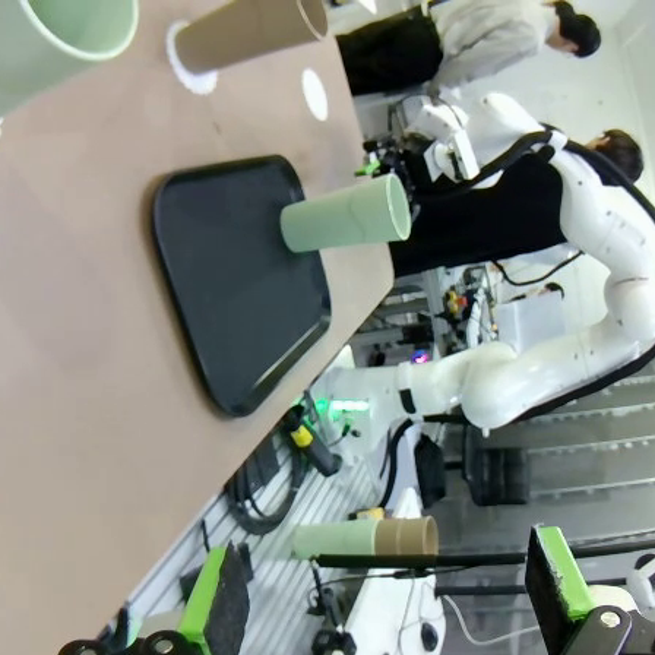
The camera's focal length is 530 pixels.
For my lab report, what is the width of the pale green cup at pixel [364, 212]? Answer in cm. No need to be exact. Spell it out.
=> seven centimetres
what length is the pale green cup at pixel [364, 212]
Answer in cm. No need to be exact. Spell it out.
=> seventeen centimetres
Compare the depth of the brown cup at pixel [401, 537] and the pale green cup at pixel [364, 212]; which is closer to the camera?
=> the pale green cup
